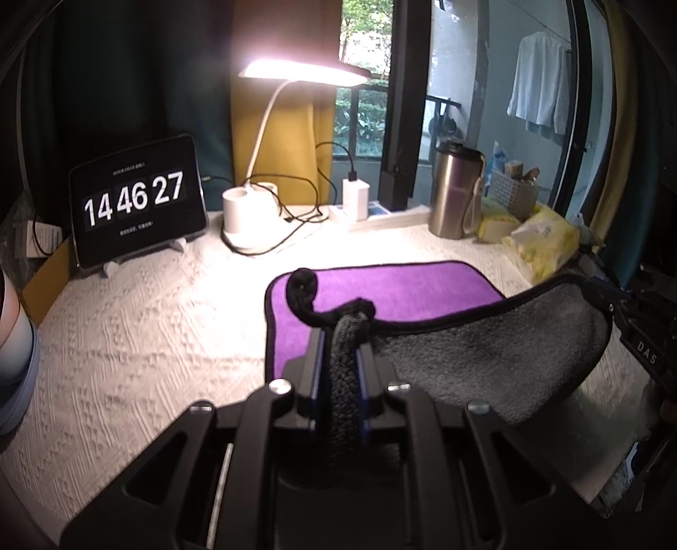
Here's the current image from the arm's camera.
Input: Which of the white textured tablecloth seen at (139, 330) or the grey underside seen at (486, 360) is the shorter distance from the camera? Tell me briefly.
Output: That would be the grey underside.
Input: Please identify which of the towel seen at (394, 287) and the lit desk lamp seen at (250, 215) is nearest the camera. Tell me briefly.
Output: The towel is closer to the camera.
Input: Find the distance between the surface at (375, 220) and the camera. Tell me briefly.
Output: Around 43.2 cm.
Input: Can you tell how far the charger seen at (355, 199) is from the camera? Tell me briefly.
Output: 39.7 cm, roughly.
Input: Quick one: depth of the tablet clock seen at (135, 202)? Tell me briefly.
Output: Approximately 31.4 cm.
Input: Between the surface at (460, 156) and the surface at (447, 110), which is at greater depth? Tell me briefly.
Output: The surface at (447, 110).
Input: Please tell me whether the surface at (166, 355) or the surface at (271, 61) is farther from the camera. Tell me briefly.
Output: The surface at (166, 355) is the more distant one.
